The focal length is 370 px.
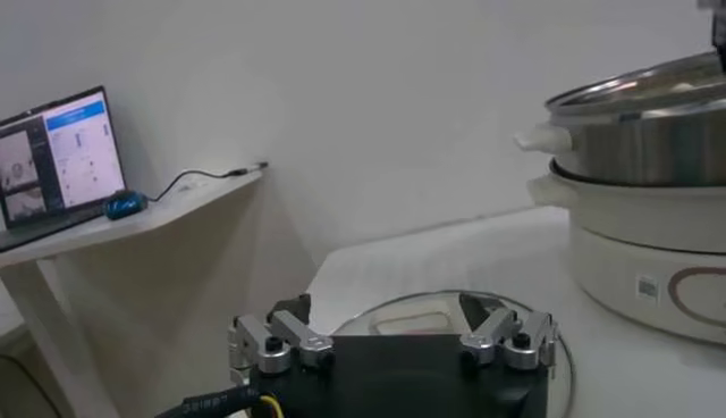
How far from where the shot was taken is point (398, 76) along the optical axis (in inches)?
27.70

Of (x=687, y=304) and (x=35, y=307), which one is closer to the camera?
(x=687, y=304)

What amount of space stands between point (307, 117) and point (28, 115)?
2.157 ft

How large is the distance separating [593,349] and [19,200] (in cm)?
116.9

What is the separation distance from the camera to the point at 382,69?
70.5 cm

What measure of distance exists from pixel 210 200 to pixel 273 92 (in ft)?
0.888

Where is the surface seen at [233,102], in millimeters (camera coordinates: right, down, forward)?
(-277, -227, 771)

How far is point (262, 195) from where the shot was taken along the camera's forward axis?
817 millimetres

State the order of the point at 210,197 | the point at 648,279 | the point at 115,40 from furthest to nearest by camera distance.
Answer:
the point at 115,40 → the point at 210,197 → the point at 648,279

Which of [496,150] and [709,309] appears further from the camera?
[496,150]

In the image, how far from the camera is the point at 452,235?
70.2 centimetres

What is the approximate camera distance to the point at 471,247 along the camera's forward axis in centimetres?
63.1

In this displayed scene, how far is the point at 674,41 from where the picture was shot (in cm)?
61.4

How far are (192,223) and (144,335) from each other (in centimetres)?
37.5

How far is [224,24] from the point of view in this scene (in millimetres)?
730

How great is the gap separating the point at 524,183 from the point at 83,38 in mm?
968

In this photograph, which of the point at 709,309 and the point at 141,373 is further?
the point at 141,373

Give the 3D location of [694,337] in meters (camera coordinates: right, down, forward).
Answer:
(0.279, 0.106, 0.314)

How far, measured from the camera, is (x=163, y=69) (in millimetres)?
779

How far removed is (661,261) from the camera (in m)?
0.312

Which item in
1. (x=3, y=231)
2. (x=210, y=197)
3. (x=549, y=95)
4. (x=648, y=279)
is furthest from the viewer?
(x=3, y=231)

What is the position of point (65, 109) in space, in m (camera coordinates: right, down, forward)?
(-0.666, -0.227, 0.815)

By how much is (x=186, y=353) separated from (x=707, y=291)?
1060 millimetres
